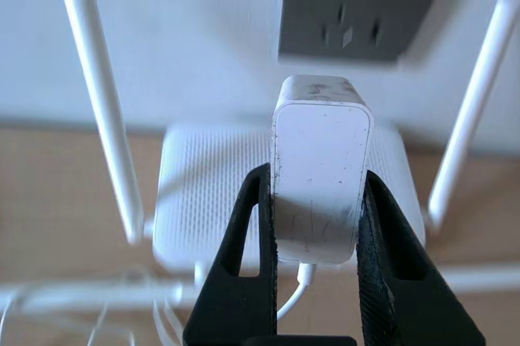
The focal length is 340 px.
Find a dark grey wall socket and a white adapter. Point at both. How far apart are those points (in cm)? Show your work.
Dark grey wall socket: at (362, 30), depth: about 22.5 cm
White adapter: at (322, 115), depth: about 9.8 cm
Offset across the image: about 9.6 cm
Depth offset = 22.5 - 9.8 = 12.7 cm
Total distance = sqrt(offset across the image^2 + depth offset^2) = sqrt(9.6^2 + 12.7^2) = 15.9 cm
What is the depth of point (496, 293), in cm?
29.5
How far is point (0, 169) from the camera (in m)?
0.316
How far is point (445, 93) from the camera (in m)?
0.284
